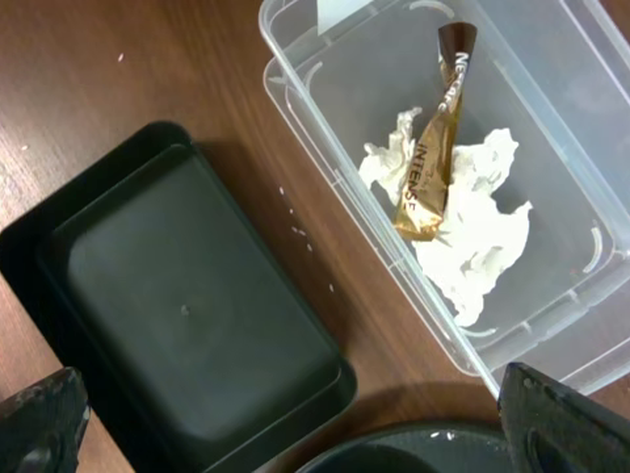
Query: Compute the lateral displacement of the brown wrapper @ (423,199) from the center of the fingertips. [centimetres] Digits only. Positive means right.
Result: +9.8
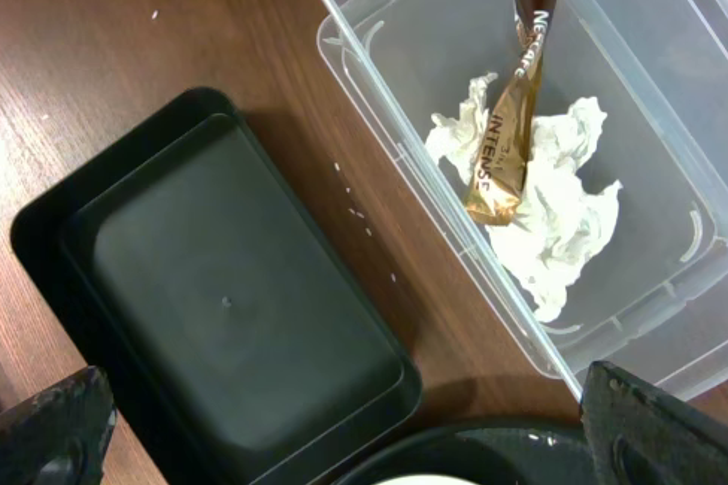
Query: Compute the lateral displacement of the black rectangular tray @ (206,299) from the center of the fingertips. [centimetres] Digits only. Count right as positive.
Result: -11.1
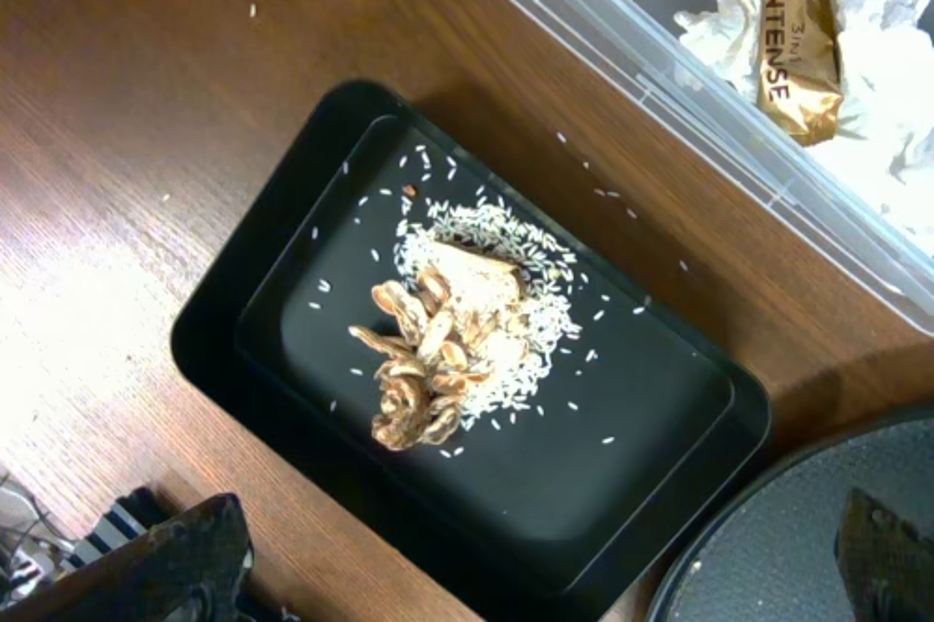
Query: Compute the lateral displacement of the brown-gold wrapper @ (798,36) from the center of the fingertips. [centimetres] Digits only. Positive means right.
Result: +11.4
